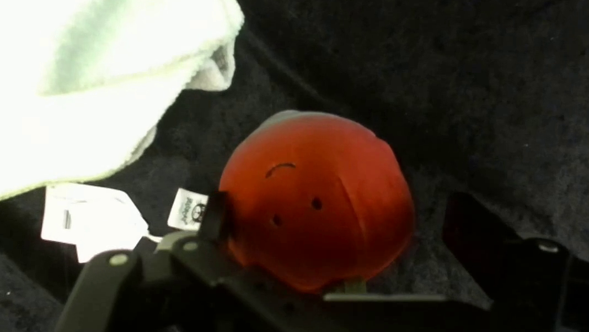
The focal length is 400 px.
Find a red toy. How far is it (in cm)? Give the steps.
Pixel: (315, 185)
Edges: (290, 111), (335, 282)
Apparent span = sqrt((335 - 290)^2 + (282 - 111)^2) = 177 px
True span ≈ 6.7 cm
Distance = focal length * true span / apparent span = 400 * 6.7 / 177 = 15.1 cm
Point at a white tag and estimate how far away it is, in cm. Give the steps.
Pixel: (190, 201)
Edges: (182, 229), (192, 192)
Apparent span = sqrt((192 - 182)^2 + (229 - 192)^2) = 38 px
True span ≈ 2.1 cm
Distance = focal length * true span / apparent span = 400 * 2.1 / 38 = 22.1 cm
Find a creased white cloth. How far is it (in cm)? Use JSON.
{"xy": [65, 36], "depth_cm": 10.9}
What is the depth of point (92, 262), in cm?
10.6
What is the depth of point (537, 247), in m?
0.11
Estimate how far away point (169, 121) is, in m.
0.20
